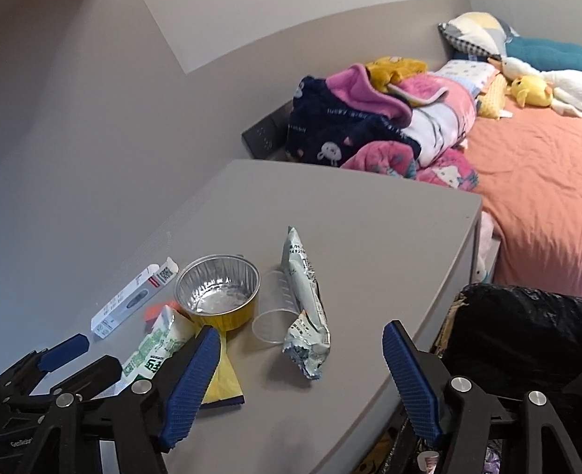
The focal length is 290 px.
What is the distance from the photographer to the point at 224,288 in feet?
0.956

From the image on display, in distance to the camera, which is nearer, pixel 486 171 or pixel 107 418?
pixel 107 418

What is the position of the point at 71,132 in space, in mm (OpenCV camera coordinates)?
(-381, -187, 364)

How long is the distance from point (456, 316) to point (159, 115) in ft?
1.908

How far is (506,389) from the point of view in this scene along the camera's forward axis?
0.988 ft

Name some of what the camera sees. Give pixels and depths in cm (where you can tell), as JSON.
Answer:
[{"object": "silver snack wrapper", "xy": [303, 311], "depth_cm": 22.3}, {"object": "black-lined trash bin", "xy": [571, 362]}, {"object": "orange sheet", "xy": [581, 202]}, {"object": "clear plastic cup", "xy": [274, 315]}]

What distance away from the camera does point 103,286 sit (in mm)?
468

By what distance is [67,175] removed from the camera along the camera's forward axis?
1.254 feet

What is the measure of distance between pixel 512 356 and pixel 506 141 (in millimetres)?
760

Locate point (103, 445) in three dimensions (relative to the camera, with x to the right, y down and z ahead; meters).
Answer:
(-0.224, 0.236, 0.212)

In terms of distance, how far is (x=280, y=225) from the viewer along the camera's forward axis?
363 mm

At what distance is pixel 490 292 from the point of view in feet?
0.896

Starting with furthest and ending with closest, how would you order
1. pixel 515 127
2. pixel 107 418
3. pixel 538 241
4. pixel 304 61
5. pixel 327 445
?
1. pixel 515 127
2. pixel 304 61
3. pixel 538 241
4. pixel 327 445
5. pixel 107 418

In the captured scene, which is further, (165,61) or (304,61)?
(304,61)

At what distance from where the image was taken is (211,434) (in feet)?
0.644

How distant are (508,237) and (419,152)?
12.07 inches

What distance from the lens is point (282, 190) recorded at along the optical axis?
0.425 meters

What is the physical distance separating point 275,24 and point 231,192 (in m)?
0.452
